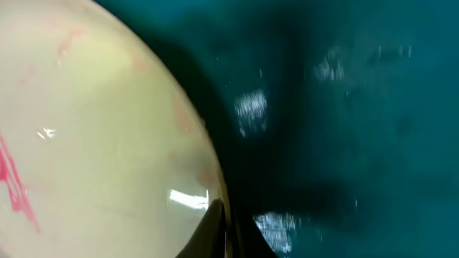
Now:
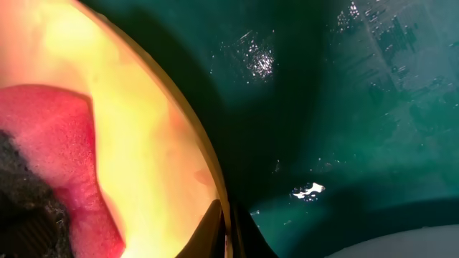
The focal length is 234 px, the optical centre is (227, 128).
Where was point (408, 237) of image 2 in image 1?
out of view
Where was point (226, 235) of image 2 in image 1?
on the gripper
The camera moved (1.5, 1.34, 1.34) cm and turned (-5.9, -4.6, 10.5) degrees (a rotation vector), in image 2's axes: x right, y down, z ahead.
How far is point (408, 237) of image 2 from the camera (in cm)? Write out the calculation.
Match in image 1: out of view, so can't triangulate
Estimated depth ≈ 8.3 cm
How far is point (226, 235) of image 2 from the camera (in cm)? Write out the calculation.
Match in image 1: it moves with the camera, so can't triangulate
Estimated depth ≈ 8.8 cm
